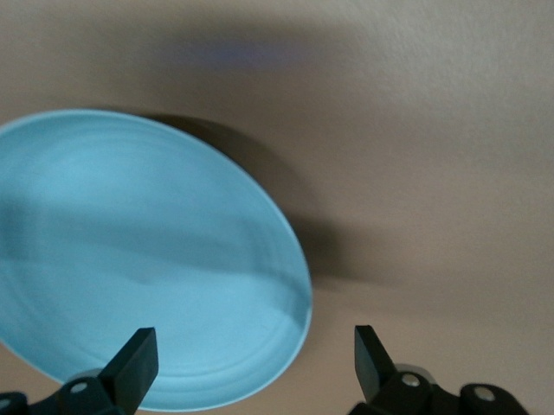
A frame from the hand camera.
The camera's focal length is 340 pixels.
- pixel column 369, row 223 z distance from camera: 17.7 centimeters.
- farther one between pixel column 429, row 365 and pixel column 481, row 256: Pixel column 429, row 365.
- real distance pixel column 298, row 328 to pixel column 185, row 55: 15.3 centimeters.
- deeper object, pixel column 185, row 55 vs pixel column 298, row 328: Pixel column 298, row 328.
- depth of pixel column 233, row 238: 18.3 centimeters.
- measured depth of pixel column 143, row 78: 15.5 centimeters.
